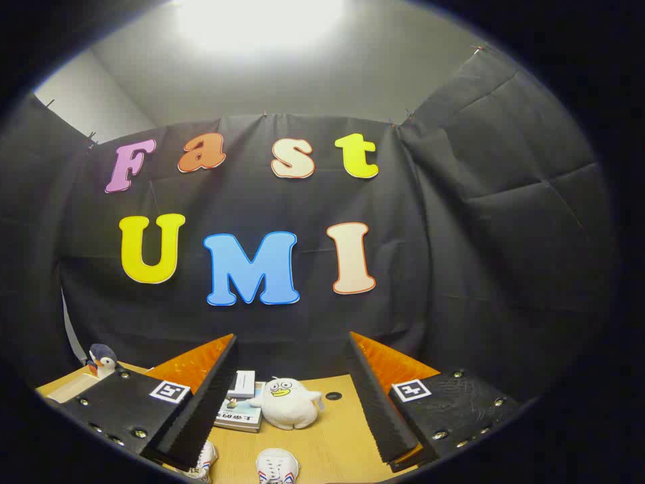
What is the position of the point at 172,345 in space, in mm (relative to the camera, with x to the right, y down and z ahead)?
(-608, 495, 659)

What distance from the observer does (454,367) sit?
545 mm

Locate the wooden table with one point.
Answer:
[337, 430]

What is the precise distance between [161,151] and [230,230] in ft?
2.23

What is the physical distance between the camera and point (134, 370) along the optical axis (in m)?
0.52

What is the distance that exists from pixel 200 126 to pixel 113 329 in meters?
1.28

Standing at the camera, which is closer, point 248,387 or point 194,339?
point 248,387

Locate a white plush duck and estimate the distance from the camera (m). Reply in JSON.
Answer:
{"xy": [287, 402], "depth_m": 0.396}

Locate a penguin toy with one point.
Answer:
[101, 359]

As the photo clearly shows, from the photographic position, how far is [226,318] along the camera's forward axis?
73.4 centimetres

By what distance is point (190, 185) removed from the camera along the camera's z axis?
821 mm

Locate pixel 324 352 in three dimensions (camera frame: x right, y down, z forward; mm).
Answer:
(22, 482, 747)

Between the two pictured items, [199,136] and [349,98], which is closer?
[199,136]

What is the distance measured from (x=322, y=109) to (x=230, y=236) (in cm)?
222.1

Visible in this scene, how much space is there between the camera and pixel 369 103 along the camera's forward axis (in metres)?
2.01

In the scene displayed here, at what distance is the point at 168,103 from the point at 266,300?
3011 millimetres

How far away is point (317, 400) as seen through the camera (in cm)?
43.5

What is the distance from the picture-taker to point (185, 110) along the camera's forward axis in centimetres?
191.7

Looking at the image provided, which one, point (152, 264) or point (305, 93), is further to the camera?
point (305, 93)

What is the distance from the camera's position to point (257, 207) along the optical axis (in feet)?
2.78
